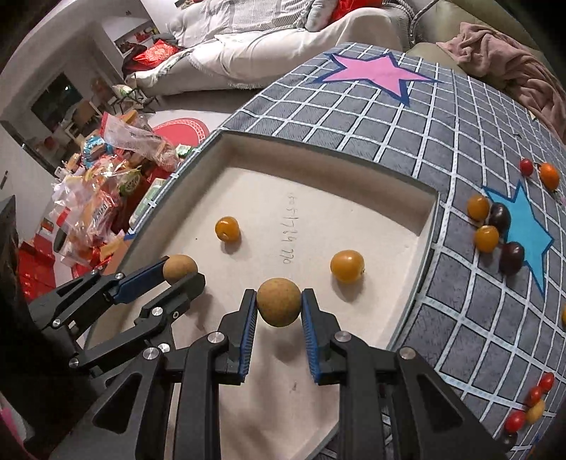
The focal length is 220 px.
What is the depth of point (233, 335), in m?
0.080
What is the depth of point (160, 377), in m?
0.057
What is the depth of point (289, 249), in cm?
16.1
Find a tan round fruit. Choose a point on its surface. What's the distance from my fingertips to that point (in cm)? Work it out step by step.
Where the fingertips would meet: at (279, 302), depth: about 12.9 cm
Tan round fruit: at (278, 294), depth: about 11.1 cm
Ahead = object depth - fingertip depth = 11.1 - 12.9 = -1.8 cm
Right of the fingertips: about -0.1 cm
Down from the fingertips: about -0.9 cm
Straight-line distance = sqrt(ahead^2 + right^2 + down^2) = sqrt((-1.8)^2 + (-0.1)^2 + (-0.9)^2) = 2.0 cm
